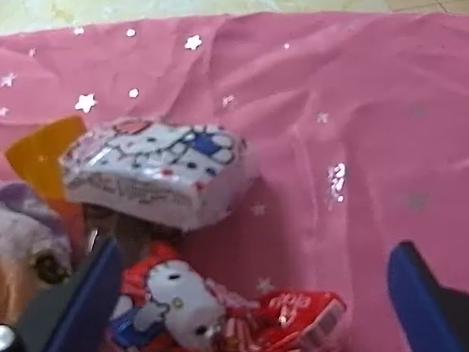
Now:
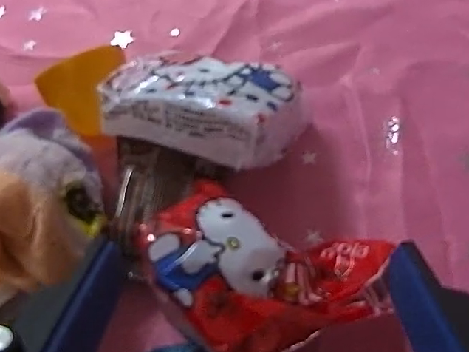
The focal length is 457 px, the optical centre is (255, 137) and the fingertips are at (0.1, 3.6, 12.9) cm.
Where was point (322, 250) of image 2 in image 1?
[270, 299]
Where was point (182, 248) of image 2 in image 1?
[134, 309]
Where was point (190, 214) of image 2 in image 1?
[142, 278]
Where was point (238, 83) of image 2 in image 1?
[181, 151]
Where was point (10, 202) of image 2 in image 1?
out of view
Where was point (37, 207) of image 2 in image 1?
[9, 277]
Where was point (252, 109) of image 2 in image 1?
[191, 177]
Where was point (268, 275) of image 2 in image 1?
[211, 330]
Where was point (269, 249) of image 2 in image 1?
[211, 307]
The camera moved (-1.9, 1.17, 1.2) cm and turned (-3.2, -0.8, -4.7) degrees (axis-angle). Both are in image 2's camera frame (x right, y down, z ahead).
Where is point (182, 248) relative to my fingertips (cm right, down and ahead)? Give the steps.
Match in image 1: (134, 309)
Lens distortion: too large to triangulate
Depth ≈ 11.5 cm
Right of the camera = (x - centre x) * depth / focal length = (182 - 255) * 11.5 / 457 = -1.8 cm
Down from the camera = (y - centre y) * depth / focal length = (248 - 137) * 11.5 / 457 = 2.8 cm
From the fingertips = (right, down, depth) - fingertips = (-1.8, 2.8, 11.5) - (0.1, 3.6, 12.9) = (-1.9, -0.8, -1.4) cm
Would closing now pinch that exact spot? maybe
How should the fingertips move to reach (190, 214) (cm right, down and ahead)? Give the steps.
Match in image 1: (142, 278)
Lens distortion: too large to triangulate
Depth ≈ 12.4 cm
Right of the camera = (x - centre x) * depth / focal length = (190 - 255) * 12.4 / 457 = -1.8 cm
Down from the camera = (y - centre y) * depth / focal length = (214 - 137) * 12.4 / 457 = 2.1 cm
From the fingertips = (right, down, depth) - fingertips = (-1.8, 2.1, 12.4) - (0.1, 3.6, 12.9) = (-1.9, -1.5, -0.5) cm
Would closing now pinch that exact spot? maybe
